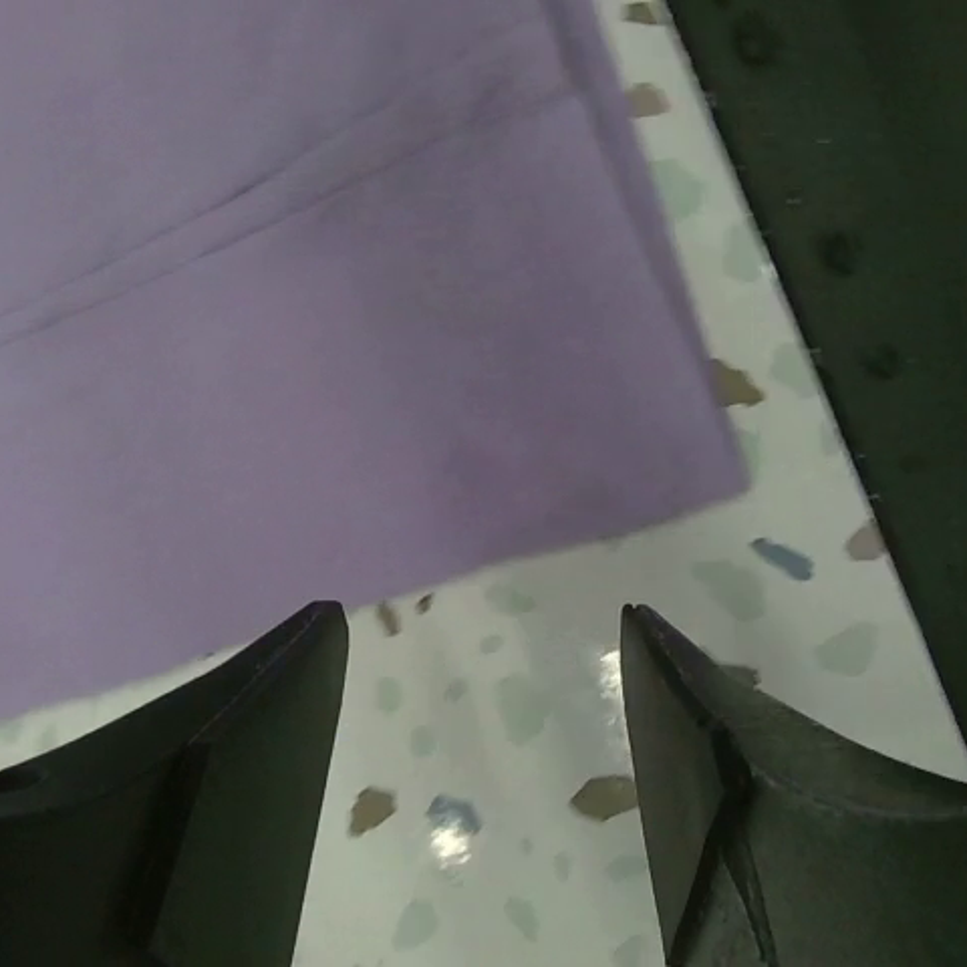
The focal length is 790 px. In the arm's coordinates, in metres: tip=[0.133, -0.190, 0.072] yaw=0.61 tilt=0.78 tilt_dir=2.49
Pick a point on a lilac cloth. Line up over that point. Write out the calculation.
Lilac cloth: pixel (277, 303)
Spot straight below the gripper: (557, 558)
Offset right in the image ≈ -0.081 m
Offset up in the image ≈ 0.069 m
Image right, in the arm's axes = (cos(yaw), sin(yaw)) = (cos(0.61), sin(0.61)) = (0.820, 0.573)
Image up, in the arm's axes = (-sin(yaw), cos(yaw)) = (-0.573, 0.820)
Move = offset right * image right + offset up * image up = -0.081 * (0.820, 0.573) + 0.069 * (-0.573, 0.820) = (-0.106, 0.010) m
Goal = tip + move = (0.133, -0.190) + (-0.106, 0.010) = (0.027, -0.180) m
Distance to move = sqrt((-0.106)^2 + 0.010^2) = 0.106 m
Lined up already (within 0.02 m)? 0.106 >= 0.02, so no
